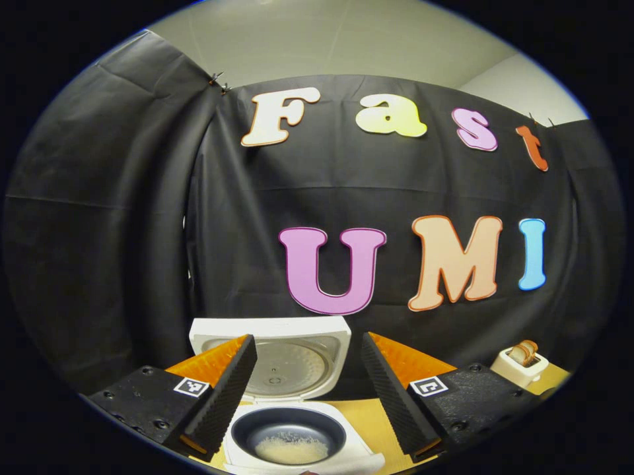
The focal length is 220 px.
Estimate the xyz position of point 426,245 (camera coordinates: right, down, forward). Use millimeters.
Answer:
(286, 21, 497)

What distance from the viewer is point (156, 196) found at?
0.440m

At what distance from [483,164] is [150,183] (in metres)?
0.983

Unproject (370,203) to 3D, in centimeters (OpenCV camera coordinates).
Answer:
(14.5, -10.4, 55.0)

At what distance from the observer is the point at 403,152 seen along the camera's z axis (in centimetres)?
54.1

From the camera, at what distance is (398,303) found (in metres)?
0.529

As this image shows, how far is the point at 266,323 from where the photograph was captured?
0.836 ft

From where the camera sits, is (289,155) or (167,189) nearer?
(167,189)

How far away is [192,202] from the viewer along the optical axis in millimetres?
555

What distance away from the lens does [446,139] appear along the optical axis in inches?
20.34

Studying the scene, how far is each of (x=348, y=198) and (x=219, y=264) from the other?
0.425 m

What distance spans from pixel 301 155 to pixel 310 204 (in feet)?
0.597

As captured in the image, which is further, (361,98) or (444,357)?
(361,98)

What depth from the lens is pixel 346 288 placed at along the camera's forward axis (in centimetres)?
56.4

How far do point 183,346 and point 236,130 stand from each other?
2.761 feet

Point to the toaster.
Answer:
(512, 371)

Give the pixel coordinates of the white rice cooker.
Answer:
(317, 456)

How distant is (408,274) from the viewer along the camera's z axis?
0.522 meters

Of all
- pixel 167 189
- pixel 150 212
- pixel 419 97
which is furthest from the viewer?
pixel 419 97
